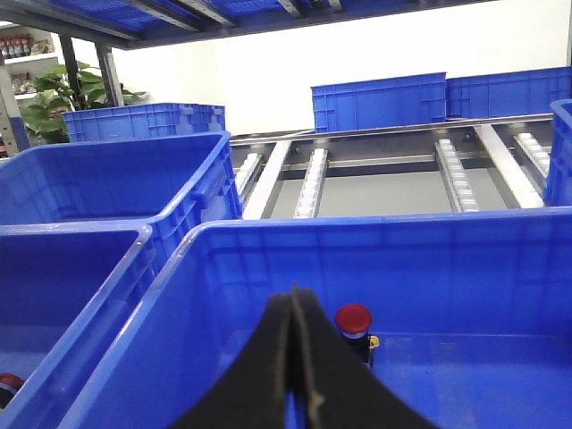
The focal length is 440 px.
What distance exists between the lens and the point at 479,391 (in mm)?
450

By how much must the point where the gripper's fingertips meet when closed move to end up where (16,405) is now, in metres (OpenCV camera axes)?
(-0.195, 0.113, 0.202)

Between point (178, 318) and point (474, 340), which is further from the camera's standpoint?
point (474, 340)

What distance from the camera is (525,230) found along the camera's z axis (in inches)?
17.29

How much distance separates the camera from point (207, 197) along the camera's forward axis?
660mm

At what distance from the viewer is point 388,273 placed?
48.9 centimetres

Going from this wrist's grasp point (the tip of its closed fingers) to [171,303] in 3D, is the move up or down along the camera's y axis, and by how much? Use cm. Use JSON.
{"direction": "down", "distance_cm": 6.4}

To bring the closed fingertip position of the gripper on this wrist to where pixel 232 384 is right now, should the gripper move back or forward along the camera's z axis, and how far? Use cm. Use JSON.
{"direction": "back", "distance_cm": 4.3}

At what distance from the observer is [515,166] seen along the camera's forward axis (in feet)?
2.790

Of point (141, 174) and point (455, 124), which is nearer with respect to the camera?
point (141, 174)

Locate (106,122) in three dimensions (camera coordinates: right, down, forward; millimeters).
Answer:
(-671, -310, 1685)

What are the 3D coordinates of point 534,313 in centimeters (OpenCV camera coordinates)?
(27.3, 11.8, 48.2)

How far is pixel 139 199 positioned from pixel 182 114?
36.13 inches

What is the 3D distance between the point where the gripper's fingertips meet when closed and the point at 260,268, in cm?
40.3

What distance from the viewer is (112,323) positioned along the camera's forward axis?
16.59 inches

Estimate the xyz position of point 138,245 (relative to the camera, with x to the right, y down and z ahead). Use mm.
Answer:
(-159, 45, 487)

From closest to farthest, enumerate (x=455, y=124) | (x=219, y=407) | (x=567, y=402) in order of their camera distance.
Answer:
1. (x=219, y=407)
2. (x=567, y=402)
3. (x=455, y=124)

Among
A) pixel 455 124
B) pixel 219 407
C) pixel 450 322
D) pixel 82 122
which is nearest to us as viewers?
pixel 219 407

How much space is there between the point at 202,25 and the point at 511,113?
1.434 metres

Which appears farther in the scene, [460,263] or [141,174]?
[141,174]

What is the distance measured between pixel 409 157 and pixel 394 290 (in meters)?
0.691

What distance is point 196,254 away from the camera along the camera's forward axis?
488 mm

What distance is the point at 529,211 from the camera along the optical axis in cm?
43.7

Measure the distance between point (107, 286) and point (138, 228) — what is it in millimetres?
104

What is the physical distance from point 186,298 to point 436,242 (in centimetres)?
26.7

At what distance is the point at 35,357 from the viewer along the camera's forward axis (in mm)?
586

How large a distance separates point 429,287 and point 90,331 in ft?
1.134
